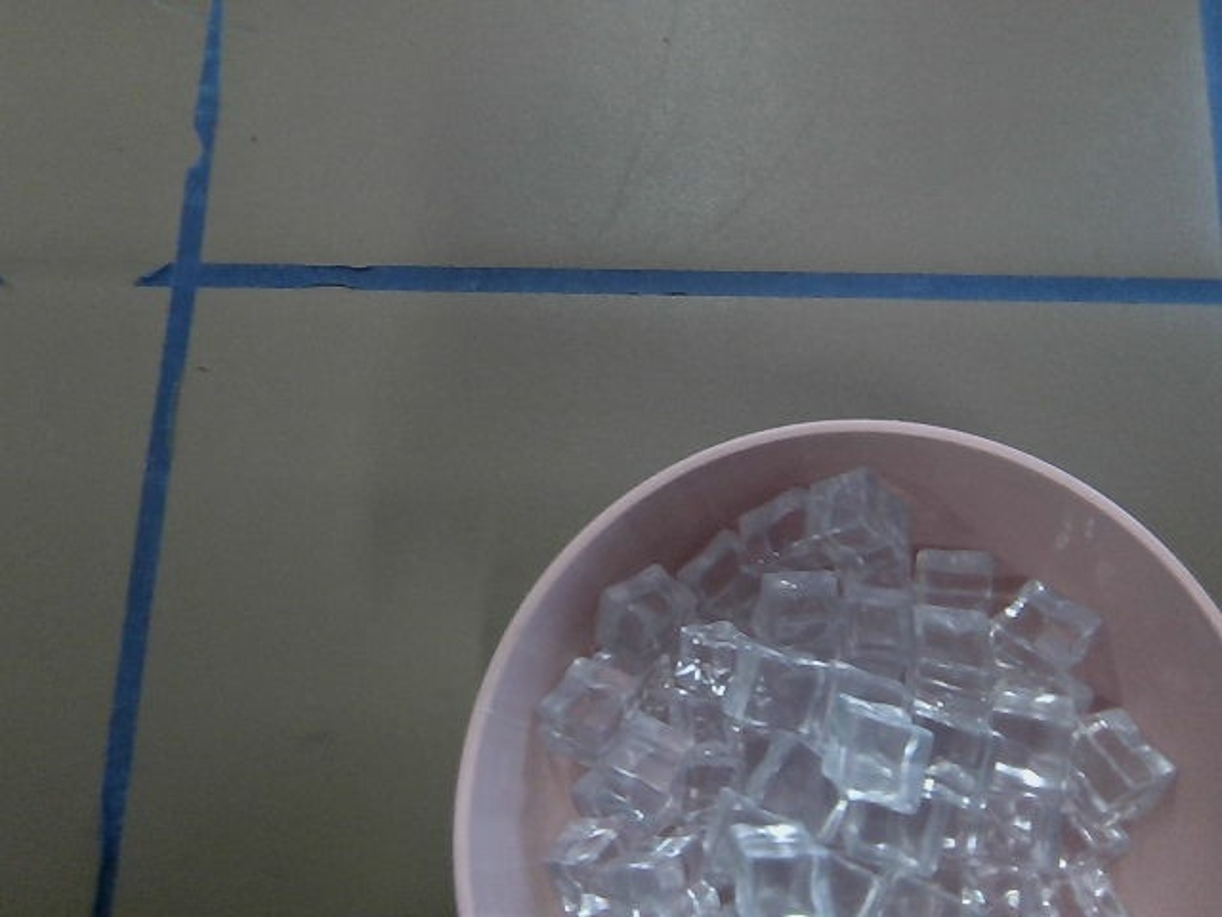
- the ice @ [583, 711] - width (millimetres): 22
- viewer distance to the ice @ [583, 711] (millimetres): 264
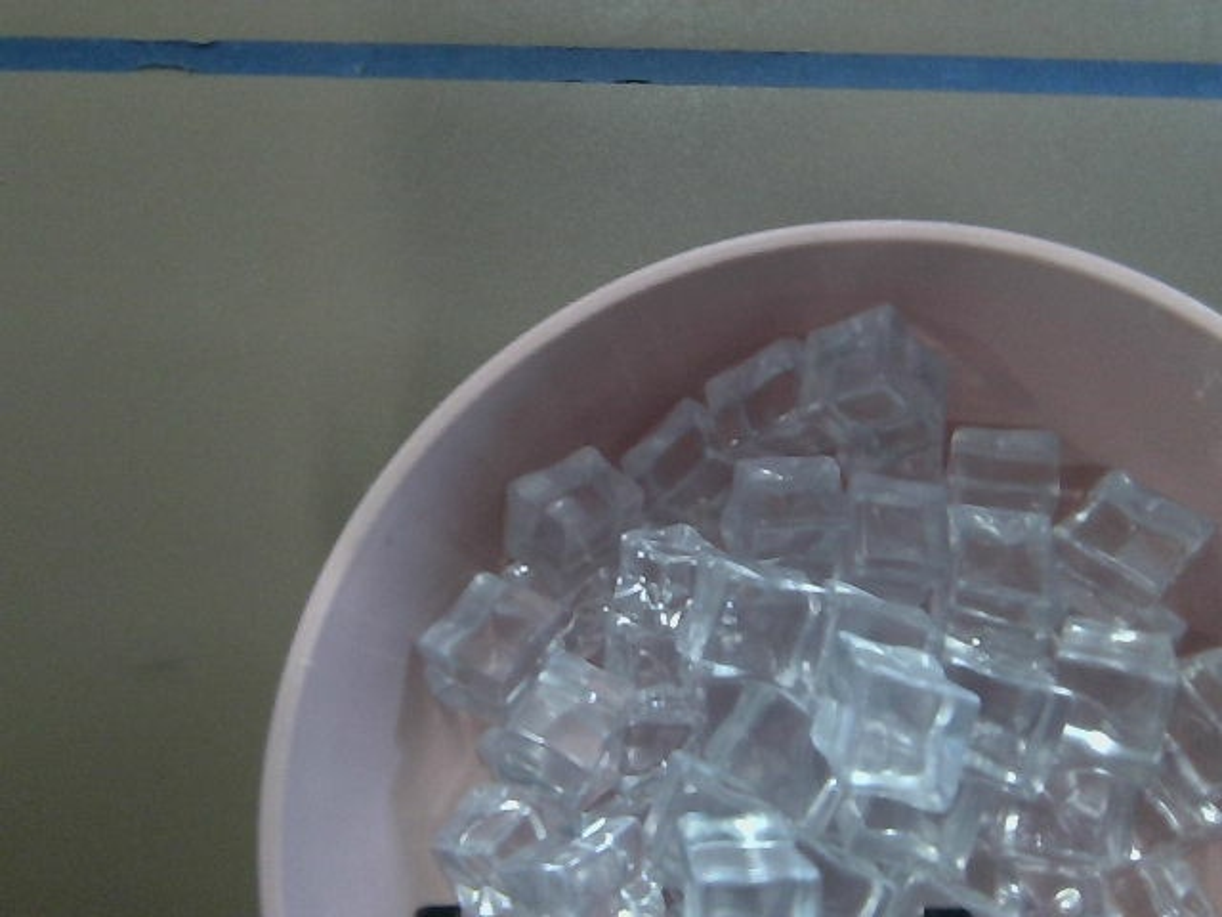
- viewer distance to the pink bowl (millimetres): 166
